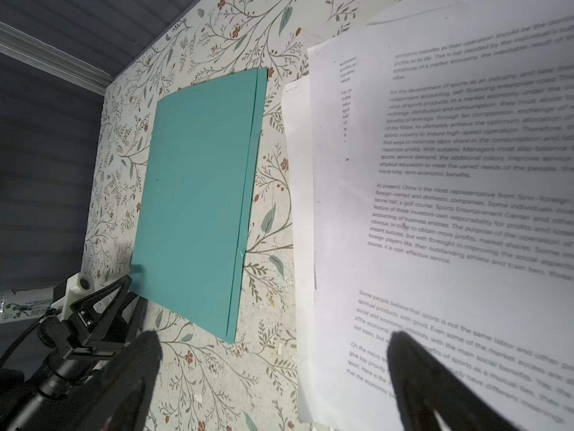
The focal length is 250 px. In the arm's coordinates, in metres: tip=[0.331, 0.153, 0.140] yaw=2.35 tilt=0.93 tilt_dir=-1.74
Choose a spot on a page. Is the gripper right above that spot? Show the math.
Page: at (479, 197)
Going straight down, the gripper lands at: (375, 304)
Error right in the picture ≈ 0.074 m
Error up in the picture ≈ 0.066 m
Picture right, in the arm's axes = (cos(yaw), sin(yaw)) = (cos(2.35), sin(2.35)) = (-0.703, 0.711)
Picture up, in the arm's axes = (-sin(yaw), cos(yaw)) = (-0.711, -0.703)
Move = error right × picture right + error up × picture up = 0.074 × (-0.703, 0.711) + 0.066 × (-0.711, -0.703) = (-0.099, 0.006) m
Target = tip + move = (0.331, 0.153) + (-0.099, 0.006) = (0.232, 0.159) m
Length of the move = √((-0.099)² + 0.006²) = 0.099 m
Lined up (within 0.02 m)? 0.099 ≥ 0.02, so no
